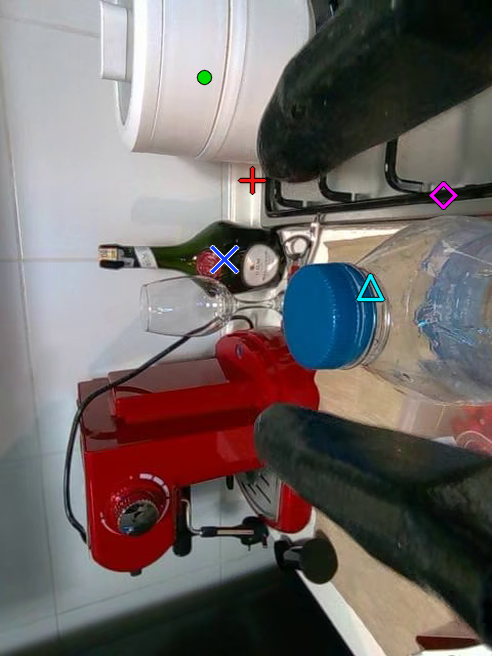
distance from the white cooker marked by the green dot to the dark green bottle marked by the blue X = 21.8 cm.
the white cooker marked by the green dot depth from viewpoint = 35.4 cm.
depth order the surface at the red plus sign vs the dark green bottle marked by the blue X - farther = The surface at the red plus sign.
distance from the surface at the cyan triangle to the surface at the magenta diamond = 24.7 cm.
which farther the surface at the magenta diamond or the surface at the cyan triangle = The surface at the magenta diamond.
